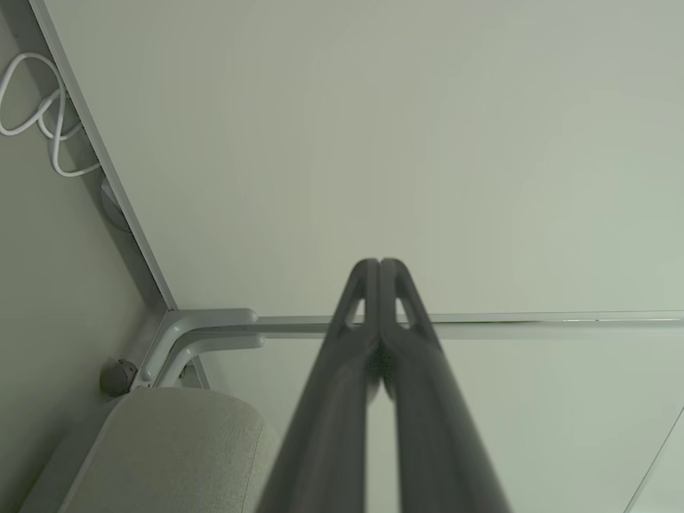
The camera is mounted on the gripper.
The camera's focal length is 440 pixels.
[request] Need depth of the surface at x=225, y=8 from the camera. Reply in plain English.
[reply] Approximately 56.4 cm.
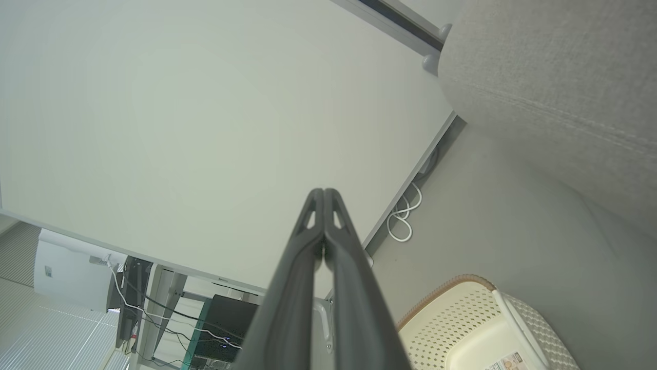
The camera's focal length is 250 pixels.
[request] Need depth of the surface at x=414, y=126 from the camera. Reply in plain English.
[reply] Approximately 74.7 cm.
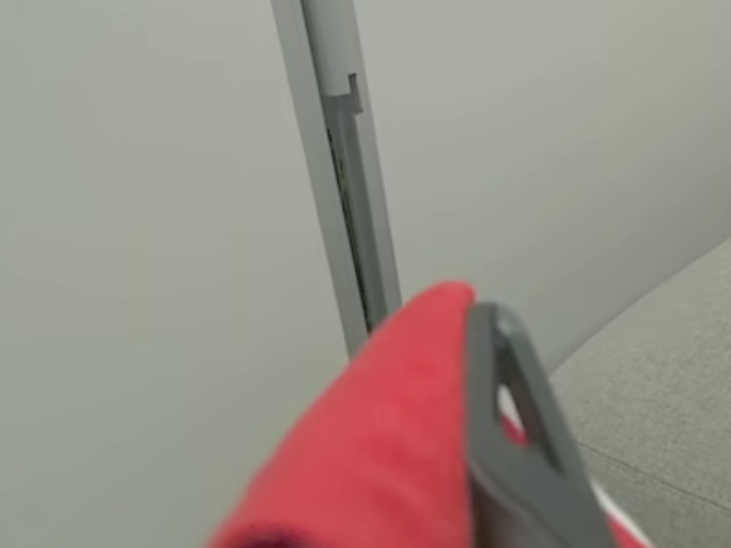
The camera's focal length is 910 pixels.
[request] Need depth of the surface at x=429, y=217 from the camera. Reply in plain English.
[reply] Approximately 84.9 cm.
